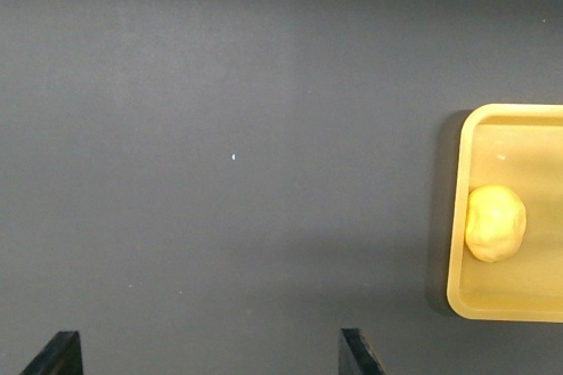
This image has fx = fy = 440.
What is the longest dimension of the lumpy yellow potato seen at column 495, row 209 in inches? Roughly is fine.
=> 4 inches.
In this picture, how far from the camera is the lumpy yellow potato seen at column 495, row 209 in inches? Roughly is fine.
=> 20 inches.
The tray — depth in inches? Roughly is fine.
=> 21 inches.
